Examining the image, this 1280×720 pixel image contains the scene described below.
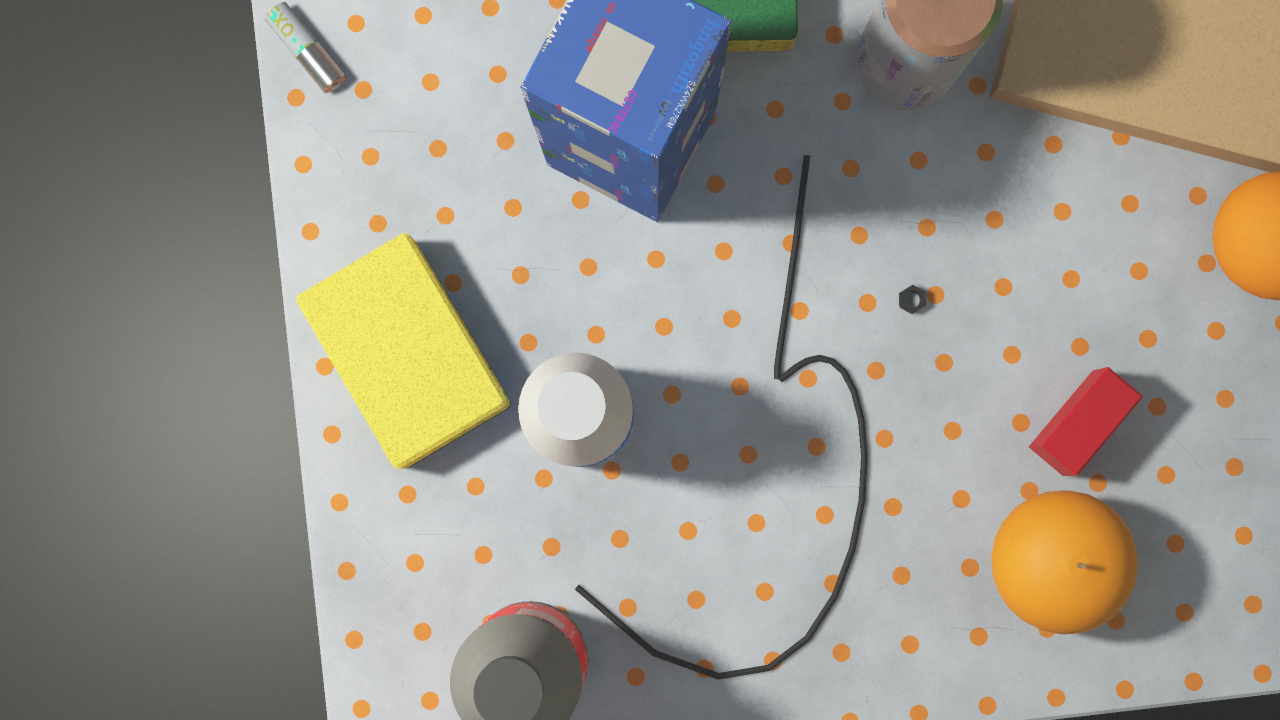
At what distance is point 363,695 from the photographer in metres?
0.967

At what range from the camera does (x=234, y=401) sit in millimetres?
1807

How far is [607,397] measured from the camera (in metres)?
0.854

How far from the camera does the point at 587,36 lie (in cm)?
78.2

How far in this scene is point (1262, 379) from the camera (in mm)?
973

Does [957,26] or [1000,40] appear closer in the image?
[957,26]

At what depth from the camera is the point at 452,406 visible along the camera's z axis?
942 millimetres

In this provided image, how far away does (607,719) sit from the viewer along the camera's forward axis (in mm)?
965

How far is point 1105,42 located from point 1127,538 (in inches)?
9.87

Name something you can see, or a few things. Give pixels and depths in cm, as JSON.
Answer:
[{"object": "nut", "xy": [918, 293], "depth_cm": 97.2}, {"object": "can", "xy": [921, 47], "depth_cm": 85.2}]

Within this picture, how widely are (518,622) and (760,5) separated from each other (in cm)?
33.3

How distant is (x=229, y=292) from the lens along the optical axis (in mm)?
1813

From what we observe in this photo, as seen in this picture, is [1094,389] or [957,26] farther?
[1094,389]

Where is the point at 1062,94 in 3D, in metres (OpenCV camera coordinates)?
(0.214, -0.134, 0.958)

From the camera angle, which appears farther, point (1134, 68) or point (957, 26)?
point (1134, 68)

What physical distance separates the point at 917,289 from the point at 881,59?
127 mm

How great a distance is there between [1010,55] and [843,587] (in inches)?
11.15

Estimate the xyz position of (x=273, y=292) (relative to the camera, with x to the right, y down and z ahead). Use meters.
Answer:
(-0.350, -0.065, 1.813)
